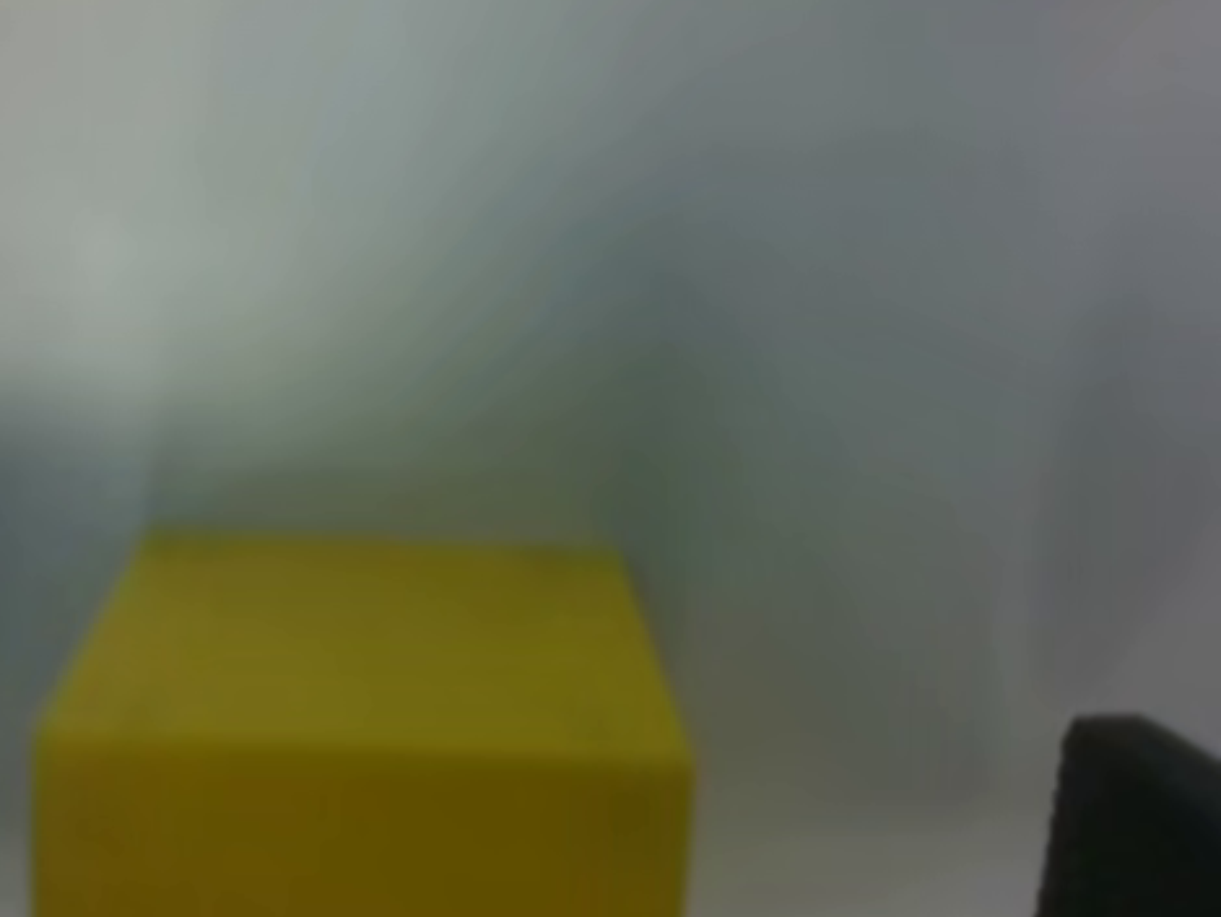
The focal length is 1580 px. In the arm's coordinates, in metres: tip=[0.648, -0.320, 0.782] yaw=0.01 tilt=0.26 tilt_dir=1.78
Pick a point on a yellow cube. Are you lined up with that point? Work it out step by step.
Yellow cube: at (367, 780)
Going straight down, the gripper lands at: (428, 811)
Gap right in the image ≈ -0.003 m
Gap up in the image ≈ 0.013 m
Image right, in the arm's axes = (cos(yaw), sin(yaw)) = (cos(0.01), sin(0.01)) = (1.000, 0.010)
Image up, in the arm's axes = (-sin(yaw), cos(yaw)) = (-0.010, 1.000)
Move = gap right · image right + gap up · image up = -0.003 · (1.000, 0.010) + 0.013 · (-0.010, 1.000) = (-0.003, 0.013) m
New position = tip + move = (0.648, -0.320) + (-0.003, 0.013) = (0.645, -0.307) m
Length of the move = √((-0.003)² + 0.013²) = 0.013 m
Lined up (within 0.02 m)? 0.013 < 0.02, so yes
